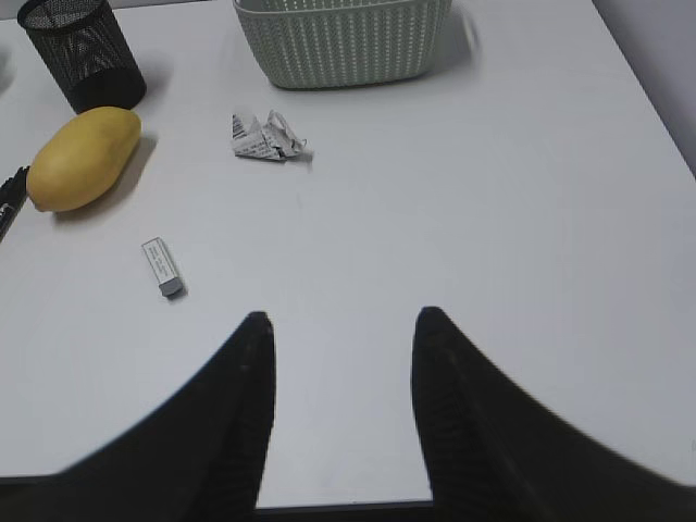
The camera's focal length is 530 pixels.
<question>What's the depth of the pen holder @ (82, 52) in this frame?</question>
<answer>I'd estimate 470 millimeters.</answer>
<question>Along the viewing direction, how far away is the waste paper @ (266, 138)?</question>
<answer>About 473 millimeters from the camera.</answer>
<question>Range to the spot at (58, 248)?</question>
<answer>Its depth is about 420 millimeters.</answer>
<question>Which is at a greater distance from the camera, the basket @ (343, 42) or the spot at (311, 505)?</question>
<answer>The basket @ (343, 42) is deeper.</answer>
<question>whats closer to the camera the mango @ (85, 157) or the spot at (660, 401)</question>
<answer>The spot at (660, 401), it seems.</answer>
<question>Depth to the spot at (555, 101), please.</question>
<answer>The depth is 473 millimeters.</answer>
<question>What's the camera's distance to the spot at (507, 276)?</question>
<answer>I'd estimate 370 millimeters.</answer>
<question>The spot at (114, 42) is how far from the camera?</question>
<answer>The spot at (114, 42) sits about 486 millimeters away.</answer>
